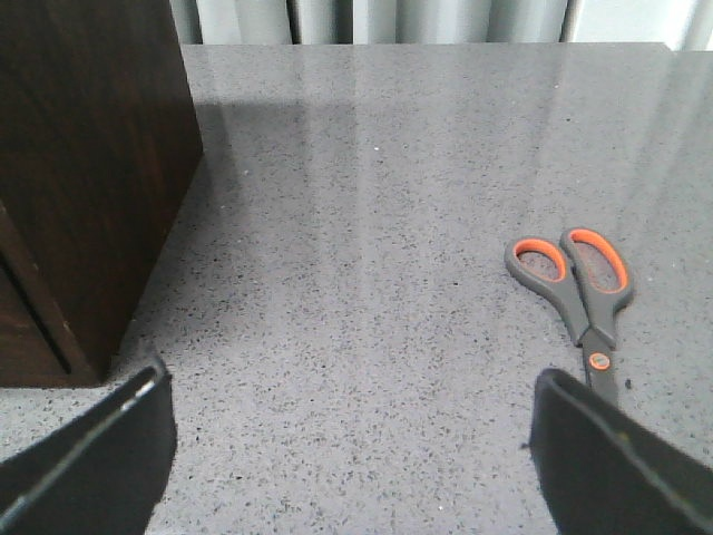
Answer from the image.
Question: The spot at (178, 254) vs the spot at (218, 373): is the first one farther from the camera? Return a boolean.
Answer: True

Question: distance from camera to the spot at (673, 98), in inches? Reply in plain English.
Answer: From where the picture was taken, the spot at (673, 98) is about 21.9 inches away.

Question: Which of the spot at (174, 420) and the spot at (695, 225) is the camera farther from? Reply in plain English.
Answer: Between the spot at (695, 225) and the spot at (174, 420), the one that lies farther from the camera is the spot at (695, 225).

Question: Estimate the true distance between the spot at (178, 254) and the spot at (222, 356). I need it in inches. Reply in plain English.
Answer: Straight-line distance, the spot at (178, 254) to the spot at (222, 356): 4.0 inches.

Question: Which lies at the greater depth: the spot at (648, 255) or the spot at (222, 356)? Reply in plain English.
Answer: Out of the spot at (648, 255) and the spot at (222, 356), the one further from the camera is the spot at (648, 255).

Question: The spot at (695, 225) from the spot at (218, 373), distance, in inches? Reply in plain English.
Answer: Measured in 3D, the distance from the spot at (695, 225) to the spot at (218, 373) is 13.9 inches.

Question: If you stretched a string from the spot at (174, 420) straight to the spot at (673, 98), how long would it be, in inches? Reply in plain English.
Answer: The actual distance between the spot at (174, 420) and the spot at (673, 98) is close to 23.6 inches.

